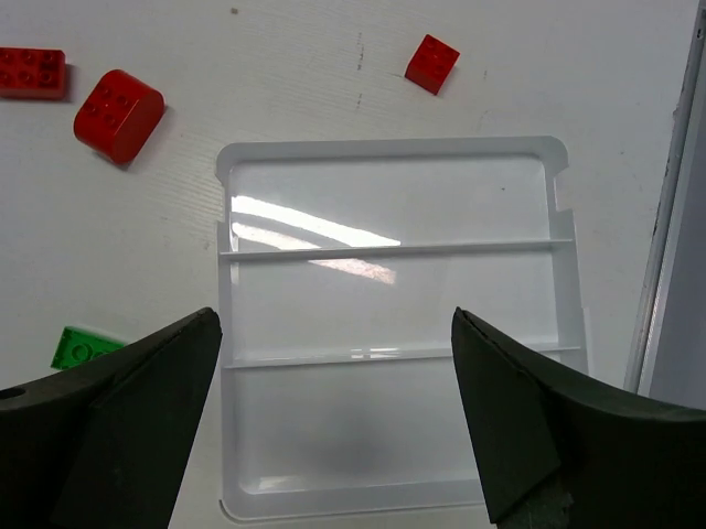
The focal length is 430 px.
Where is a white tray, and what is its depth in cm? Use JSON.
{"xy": [354, 243], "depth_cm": 34.3}
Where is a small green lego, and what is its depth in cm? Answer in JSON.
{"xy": [79, 346], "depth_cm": 32.5}
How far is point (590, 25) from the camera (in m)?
0.370
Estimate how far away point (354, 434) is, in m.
0.331
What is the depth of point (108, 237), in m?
0.336
